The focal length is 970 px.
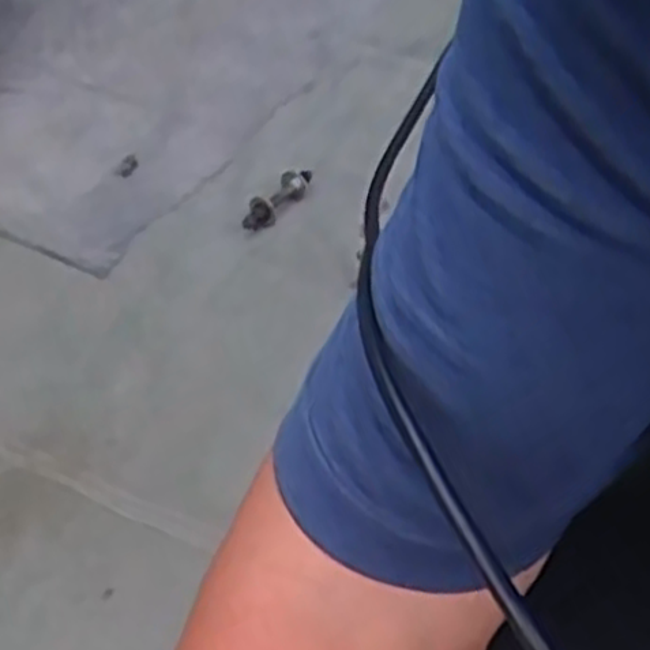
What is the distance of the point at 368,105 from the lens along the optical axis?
1348mm

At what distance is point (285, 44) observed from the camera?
134.3cm

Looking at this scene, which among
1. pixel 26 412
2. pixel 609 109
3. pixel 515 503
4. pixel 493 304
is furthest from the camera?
pixel 26 412

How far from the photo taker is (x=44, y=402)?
3.300ft

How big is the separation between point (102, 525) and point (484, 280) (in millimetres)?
742

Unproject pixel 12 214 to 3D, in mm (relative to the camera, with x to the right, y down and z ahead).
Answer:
(-393, -139, 1204)

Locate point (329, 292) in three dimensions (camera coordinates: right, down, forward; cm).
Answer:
(0.4, -3.7, 110.7)

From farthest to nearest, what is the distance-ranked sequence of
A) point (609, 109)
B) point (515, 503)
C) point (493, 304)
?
point (515, 503)
point (493, 304)
point (609, 109)

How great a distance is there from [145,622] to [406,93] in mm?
869

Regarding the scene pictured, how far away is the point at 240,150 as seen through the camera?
126.9cm

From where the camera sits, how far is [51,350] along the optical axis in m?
1.041

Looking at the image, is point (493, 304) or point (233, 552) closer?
point (493, 304)

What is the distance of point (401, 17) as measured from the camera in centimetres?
148.2

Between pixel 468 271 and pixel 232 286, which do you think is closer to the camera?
pixel 468 271

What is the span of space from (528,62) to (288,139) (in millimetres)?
1070

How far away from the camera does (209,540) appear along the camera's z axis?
899 mm

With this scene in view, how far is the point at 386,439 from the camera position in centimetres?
25.1

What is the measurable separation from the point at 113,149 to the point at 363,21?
17.71 inches

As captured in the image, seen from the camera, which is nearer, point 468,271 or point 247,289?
point 468,271

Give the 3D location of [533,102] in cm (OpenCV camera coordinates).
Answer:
(4.4, -4.7, 21.0)

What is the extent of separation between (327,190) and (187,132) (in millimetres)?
230

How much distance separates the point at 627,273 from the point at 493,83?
2.00 inches

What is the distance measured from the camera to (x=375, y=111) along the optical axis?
1.334 m
